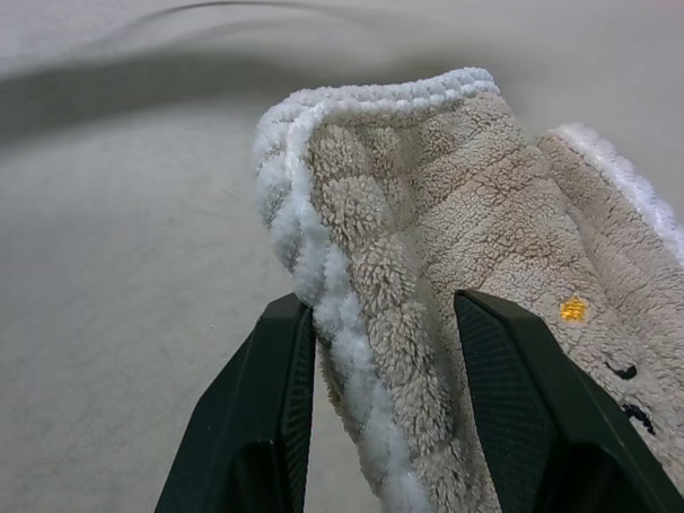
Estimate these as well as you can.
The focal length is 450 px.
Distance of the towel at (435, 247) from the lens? It's roughly 12.0 centimetres from the lens.
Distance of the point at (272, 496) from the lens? It's roughly 6.2 centimetres from the lens.
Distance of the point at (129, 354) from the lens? It's roughly 14.7 centimetres from the lens.
